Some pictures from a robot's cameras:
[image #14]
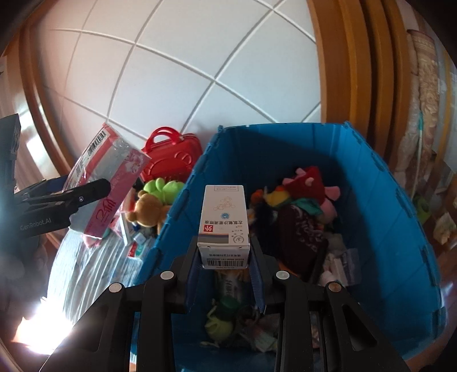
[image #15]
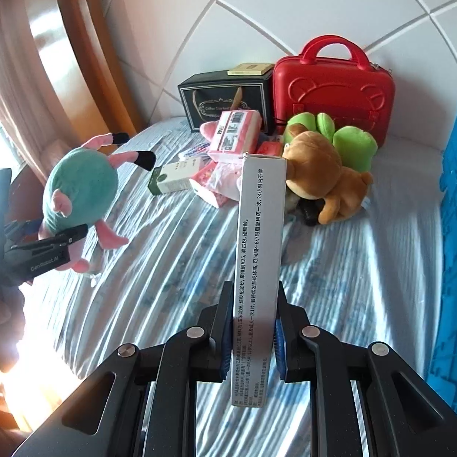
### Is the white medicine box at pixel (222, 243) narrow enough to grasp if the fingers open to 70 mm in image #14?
Yes.

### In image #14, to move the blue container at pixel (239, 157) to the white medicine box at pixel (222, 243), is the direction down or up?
Down.

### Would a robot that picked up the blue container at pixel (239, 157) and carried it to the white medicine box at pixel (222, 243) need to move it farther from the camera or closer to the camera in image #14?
Closer.

